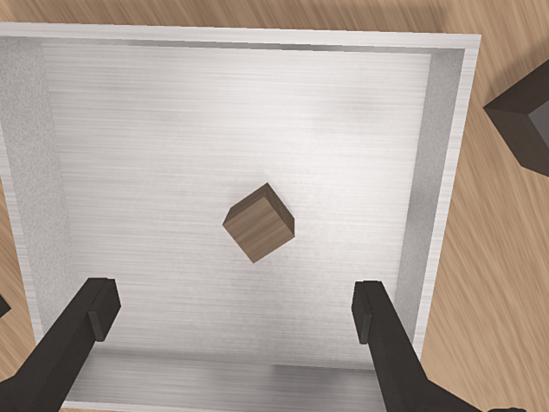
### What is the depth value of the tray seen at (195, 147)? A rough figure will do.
21 cm

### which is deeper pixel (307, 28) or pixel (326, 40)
Pixel (307, 28)

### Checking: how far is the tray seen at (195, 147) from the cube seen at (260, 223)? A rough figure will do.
6 cm

